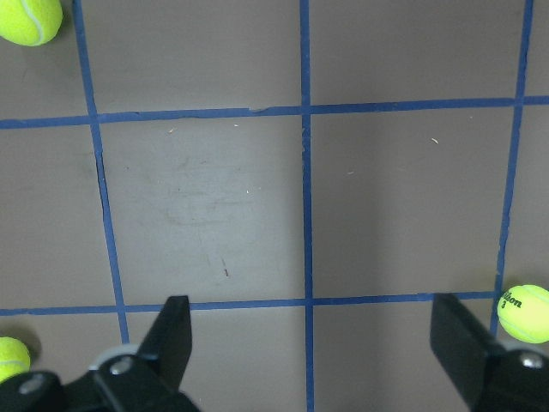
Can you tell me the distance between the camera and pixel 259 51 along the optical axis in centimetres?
43.3

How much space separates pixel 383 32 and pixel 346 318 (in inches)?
13.53

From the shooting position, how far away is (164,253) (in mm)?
491

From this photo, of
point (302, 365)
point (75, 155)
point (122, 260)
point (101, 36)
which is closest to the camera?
point (101, 36)

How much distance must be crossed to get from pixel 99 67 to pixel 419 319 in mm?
486

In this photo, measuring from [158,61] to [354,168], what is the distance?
248mm

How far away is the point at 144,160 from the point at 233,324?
233 mm

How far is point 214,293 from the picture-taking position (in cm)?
50.5

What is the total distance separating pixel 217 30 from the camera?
0.427 meters

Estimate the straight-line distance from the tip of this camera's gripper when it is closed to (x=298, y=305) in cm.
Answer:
36.3

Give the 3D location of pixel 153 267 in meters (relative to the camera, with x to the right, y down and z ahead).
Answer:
(-0.158, 0.078, 0.495)

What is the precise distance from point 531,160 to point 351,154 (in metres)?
0.211

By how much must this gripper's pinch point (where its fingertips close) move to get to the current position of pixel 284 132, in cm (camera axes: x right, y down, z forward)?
(-0.8, -12.0, 29.6)

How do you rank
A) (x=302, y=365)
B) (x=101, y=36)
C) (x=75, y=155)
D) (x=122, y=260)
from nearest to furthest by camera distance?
(x=101, y=36)
(x=75, y=155)
(x=122, y=260)
(x=302, y=365)

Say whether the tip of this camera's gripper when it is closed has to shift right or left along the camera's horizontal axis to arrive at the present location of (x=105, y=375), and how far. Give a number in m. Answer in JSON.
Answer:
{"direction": "left", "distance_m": 0.053}

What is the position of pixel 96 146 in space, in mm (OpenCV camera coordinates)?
(-211, -66, 457)

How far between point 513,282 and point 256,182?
0.348 m

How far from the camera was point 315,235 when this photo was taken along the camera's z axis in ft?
1.597

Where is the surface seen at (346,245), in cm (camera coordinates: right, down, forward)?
(7.9, 5.1, 49.1)

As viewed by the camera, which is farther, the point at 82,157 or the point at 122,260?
the point at 122,260

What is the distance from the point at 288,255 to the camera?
0.493m

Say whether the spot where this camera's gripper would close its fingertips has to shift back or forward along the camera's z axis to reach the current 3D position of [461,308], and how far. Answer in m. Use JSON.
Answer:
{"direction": "back", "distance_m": 0.030}

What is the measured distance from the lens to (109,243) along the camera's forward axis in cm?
48.7

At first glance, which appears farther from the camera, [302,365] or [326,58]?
[302,365]

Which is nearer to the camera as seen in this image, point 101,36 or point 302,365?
point 101,36

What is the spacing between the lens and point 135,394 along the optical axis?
0.087 m

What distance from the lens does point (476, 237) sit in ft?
1.606
